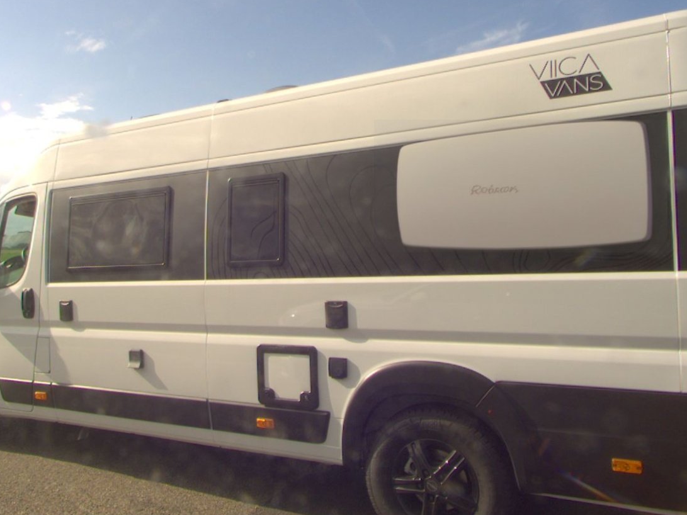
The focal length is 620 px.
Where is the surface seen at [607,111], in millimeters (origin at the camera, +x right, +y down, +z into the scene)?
(1154, -623, 2964)

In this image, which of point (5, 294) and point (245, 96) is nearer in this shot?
point (245, 96)

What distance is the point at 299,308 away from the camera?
3471 millimetres

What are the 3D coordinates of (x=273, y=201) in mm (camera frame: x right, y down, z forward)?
(-464, -347, 4012)

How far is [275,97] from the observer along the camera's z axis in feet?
12.1

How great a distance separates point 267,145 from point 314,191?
44 cm

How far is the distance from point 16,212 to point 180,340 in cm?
218

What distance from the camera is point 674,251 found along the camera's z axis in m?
2.80

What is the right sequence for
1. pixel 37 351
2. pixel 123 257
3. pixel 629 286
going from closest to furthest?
pixel 629 286, pixel 37 351, pixel 123 257

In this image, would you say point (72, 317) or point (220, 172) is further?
point (72, 317)

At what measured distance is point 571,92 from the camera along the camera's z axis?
10.0ft

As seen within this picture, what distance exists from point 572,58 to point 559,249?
2.82 feet

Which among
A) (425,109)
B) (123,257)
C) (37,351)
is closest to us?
(425,109)

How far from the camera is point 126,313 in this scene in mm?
3941

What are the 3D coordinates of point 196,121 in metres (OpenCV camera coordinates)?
(-0.95, -0.84, 3.88)

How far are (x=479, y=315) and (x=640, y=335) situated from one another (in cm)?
65

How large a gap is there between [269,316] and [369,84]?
1.37 metres

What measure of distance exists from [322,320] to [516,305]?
999 mm

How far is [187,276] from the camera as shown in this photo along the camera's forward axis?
378cm

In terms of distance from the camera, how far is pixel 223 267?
3662 mm

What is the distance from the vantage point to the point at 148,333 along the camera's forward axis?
3904 millimetres

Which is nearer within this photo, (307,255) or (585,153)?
(585,153)

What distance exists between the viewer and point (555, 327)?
9.79 feet
